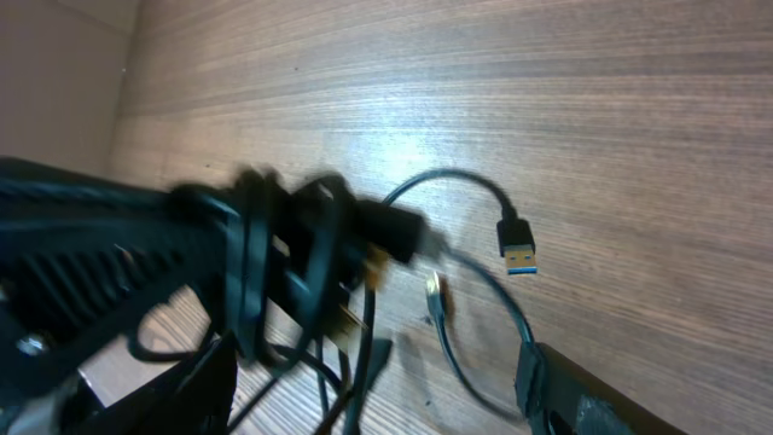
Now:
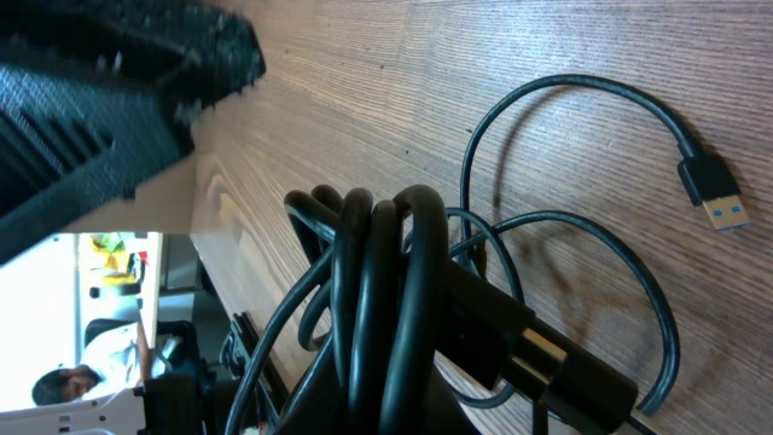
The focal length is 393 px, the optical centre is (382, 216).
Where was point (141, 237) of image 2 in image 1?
out of view
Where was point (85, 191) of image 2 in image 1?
moved
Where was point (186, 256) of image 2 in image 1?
hidden
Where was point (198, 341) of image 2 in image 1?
out of view
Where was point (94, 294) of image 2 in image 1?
out of view
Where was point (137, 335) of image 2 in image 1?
out of view
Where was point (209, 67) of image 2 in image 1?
moved
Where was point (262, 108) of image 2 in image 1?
hidden
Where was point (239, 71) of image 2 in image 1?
moved
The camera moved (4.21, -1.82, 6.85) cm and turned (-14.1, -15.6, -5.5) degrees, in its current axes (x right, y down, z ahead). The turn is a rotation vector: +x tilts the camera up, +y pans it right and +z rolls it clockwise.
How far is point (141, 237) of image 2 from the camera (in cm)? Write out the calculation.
Same point in image 1: out of view, so can't triangulate
Estimated depth ≈ 207.1 cm
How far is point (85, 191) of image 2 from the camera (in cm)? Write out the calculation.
Same point in image 1: it moved, so can't triangulate
Estimated depth ≈ 8.5 cm
